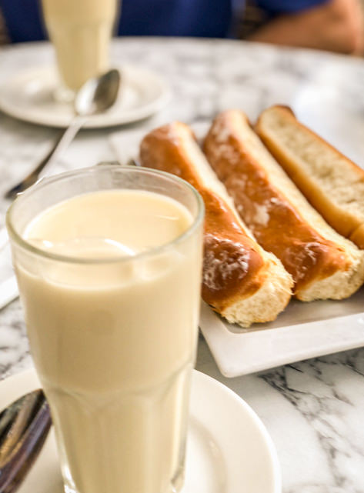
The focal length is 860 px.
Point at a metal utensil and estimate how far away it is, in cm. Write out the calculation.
Position in the image: (83, 108)
Opposite edges: (12, 198), (117, 71)
Size in the image = √((117 − 12)² + (198 − 71)²) = 165 px
True size ≈ 14.5 cm
Distance = focal length × true size / size in the image = 860 × 14.5 / 165 = 75.6 cm
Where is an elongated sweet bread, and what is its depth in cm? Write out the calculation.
Position in the image: (225, 234)
Opposite edges: (161, 127), (268, 321)
Size in the image = √((268 − 161)² + (321 − 127)²) = 222 px
True size ≈ 13.5 cm
Distance = focal length × true size / size in the image = 860 × 13.5 / 222 = 52.3 cm
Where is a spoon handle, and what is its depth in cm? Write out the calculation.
Position in the image: (49, 156)
Opposite edges: (11, 198), (85, 117)
Size in the image = √((85 − 11)² + (198 − 117)²) = 110 px
True size ≈ 8.9 cm
Distance = focal length × true size / size in the image = 860 × 8.9 / 110 = 69.6 cm
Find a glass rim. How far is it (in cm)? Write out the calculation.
Position in the image: (102, 259)
Opposite edges: (5, 224), (204, 207)
Size in the image = √((204 − 5)² + (224 − 207)²) = 200 px
True size ≈ 9.4 cm
Distance = focal length × true size / size in the image = 860 × 9.4 / 200 = 40.4 cm
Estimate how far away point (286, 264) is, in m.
0.540
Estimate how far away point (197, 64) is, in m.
0.900
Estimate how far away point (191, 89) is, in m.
0.839
